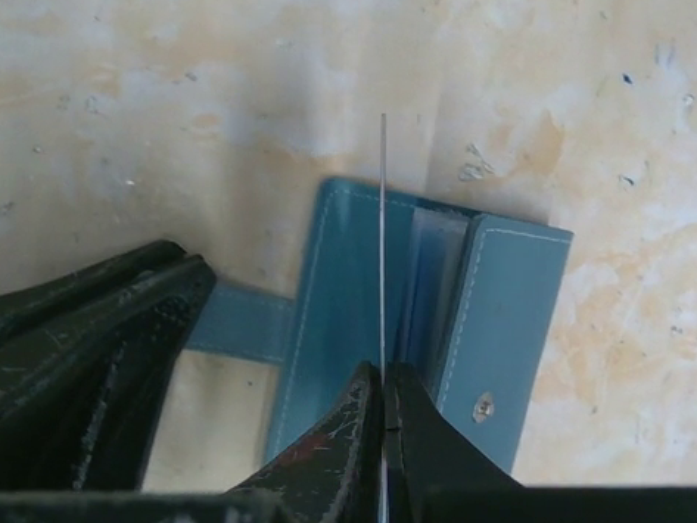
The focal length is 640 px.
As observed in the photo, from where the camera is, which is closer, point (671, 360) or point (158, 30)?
point (158, 30)

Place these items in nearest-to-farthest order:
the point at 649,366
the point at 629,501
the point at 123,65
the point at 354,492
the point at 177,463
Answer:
the point at 629,501 < the point at 354,492 < the point at 123,65 < the point at 177,463 < the point at 649,366

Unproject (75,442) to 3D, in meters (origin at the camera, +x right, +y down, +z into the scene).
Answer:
(-0.062, 0.042, 0.151)

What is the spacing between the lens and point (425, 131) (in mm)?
202

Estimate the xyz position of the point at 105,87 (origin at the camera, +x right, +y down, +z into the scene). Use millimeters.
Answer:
(-67, -48, 186)

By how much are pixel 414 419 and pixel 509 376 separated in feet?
0.371

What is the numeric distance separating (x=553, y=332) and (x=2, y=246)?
0.175 meters

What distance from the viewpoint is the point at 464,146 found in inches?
8.06

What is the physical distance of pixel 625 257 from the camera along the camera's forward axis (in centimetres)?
22.0

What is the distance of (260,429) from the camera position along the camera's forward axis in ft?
0.686

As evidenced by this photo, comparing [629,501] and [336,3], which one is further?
[336,3]

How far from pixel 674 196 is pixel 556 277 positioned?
0.185ft

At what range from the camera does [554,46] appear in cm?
20.4

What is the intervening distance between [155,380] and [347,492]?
0.365 ft

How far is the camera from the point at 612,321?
8.80 inches

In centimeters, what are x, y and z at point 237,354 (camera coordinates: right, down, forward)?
(-3.4, 2.9, 20.4)

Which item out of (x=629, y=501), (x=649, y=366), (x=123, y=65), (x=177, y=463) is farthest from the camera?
(x=649, y=366)

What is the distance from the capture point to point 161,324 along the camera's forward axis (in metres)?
0.172

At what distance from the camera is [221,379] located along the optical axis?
204 mm

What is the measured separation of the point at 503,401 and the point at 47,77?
0.168 metres

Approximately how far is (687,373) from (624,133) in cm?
9.6

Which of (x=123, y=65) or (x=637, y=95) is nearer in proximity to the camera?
(x=123, y=65)

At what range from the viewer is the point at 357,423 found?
0.101 m
